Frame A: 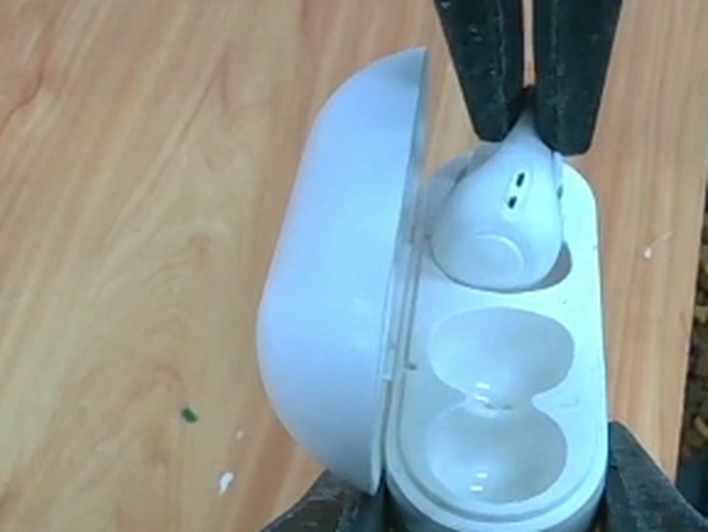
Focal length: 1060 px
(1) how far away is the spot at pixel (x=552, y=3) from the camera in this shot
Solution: ~106 millimetres
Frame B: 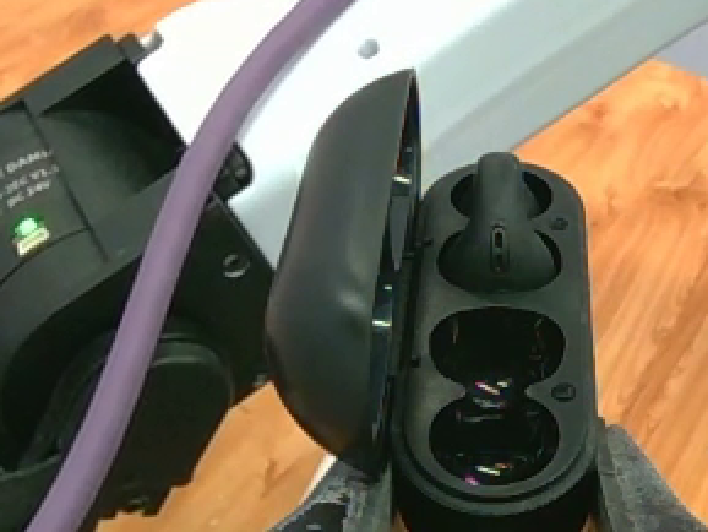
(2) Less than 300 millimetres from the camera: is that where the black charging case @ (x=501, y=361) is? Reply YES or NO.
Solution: YES
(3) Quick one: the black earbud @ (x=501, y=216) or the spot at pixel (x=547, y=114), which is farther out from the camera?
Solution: the spot at pixel (x=547, y=114)
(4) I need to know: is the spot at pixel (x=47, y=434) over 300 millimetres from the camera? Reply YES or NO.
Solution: NO
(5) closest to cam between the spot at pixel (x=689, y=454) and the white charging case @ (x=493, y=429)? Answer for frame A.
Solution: the white charging case @ (x=493, y=429)
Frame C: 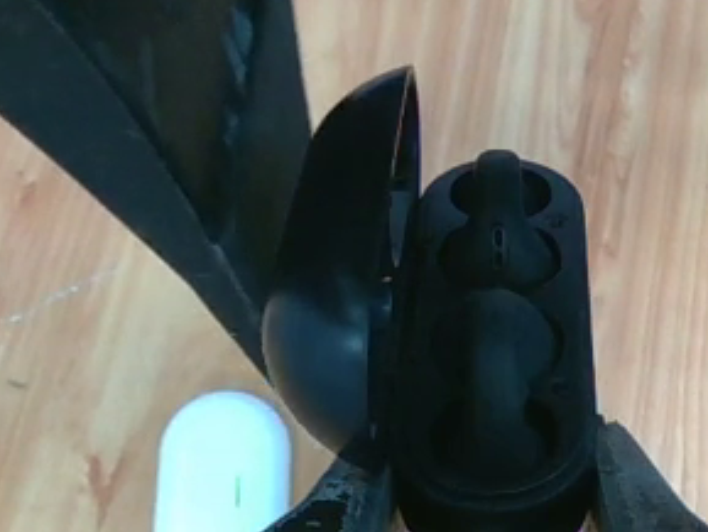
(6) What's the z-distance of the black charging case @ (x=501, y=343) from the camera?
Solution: ~122 millimetres
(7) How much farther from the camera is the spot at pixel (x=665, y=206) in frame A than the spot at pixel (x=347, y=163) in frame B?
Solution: 248 millimetres
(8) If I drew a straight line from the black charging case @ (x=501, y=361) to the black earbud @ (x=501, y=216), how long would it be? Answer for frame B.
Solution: ~19 millimetres
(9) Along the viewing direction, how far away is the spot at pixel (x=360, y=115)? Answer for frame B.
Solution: ~137 millimetres
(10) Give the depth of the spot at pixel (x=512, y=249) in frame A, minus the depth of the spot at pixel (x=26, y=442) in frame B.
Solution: -106 millimetres
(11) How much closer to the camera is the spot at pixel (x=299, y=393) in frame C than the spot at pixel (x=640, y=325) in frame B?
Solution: 503 millimetres
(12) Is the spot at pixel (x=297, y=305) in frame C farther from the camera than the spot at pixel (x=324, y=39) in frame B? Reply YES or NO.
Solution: NO
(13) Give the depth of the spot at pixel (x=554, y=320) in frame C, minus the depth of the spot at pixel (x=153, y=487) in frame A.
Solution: -198 millimetres
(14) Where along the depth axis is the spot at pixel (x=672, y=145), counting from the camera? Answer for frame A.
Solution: ~392 millimetres
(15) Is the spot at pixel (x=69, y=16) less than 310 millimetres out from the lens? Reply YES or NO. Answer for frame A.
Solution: NO
